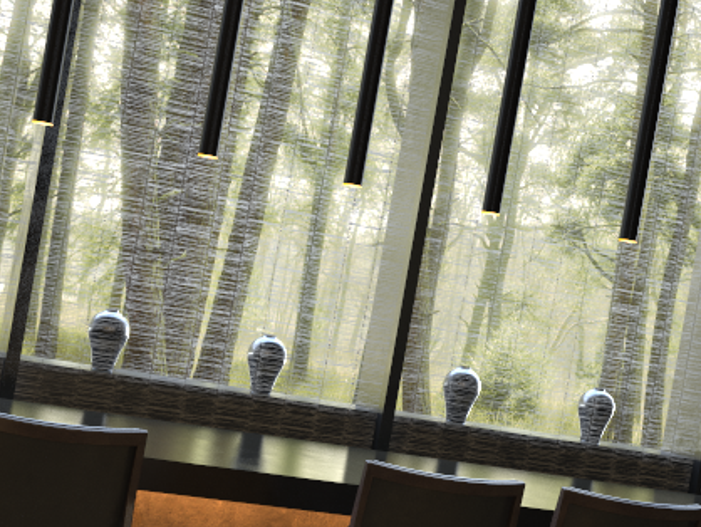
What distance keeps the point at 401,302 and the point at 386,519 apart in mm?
2151

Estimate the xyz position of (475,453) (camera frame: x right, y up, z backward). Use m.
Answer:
(0.52, -0.79, -6.15)

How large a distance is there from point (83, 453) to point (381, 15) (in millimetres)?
1783

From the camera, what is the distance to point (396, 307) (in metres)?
6.01

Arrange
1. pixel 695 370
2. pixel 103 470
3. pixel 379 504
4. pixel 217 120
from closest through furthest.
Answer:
pixel 103 470
pixel 379 504
pixel 217 120
pixel 695 370

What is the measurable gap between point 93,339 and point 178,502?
132 centimetres

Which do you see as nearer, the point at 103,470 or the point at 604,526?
the point at 103,470

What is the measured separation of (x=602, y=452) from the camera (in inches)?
250

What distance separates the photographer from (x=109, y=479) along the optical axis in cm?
364

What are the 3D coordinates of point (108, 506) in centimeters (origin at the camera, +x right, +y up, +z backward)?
(-60, -60, -366)

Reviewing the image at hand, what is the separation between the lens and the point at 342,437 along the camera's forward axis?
596 centimetres

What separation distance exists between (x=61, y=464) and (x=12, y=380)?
1988mm

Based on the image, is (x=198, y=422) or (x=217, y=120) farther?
(x=198, y=422)

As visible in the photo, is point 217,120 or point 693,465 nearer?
point 217,120

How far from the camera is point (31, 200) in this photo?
555 centimetres

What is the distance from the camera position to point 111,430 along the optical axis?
3593 millimetres

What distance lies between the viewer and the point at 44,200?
551 cm

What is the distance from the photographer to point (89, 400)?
5640 mm

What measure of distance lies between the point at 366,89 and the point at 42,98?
992 millimetres

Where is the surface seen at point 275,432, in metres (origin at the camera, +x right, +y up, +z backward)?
(-0.30, -0.67, -5.88)

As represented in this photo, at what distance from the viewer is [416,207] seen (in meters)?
5.99

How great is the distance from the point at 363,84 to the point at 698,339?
250 cm

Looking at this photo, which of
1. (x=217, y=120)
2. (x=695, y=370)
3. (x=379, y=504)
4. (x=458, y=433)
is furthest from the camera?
(x=695, y=370)
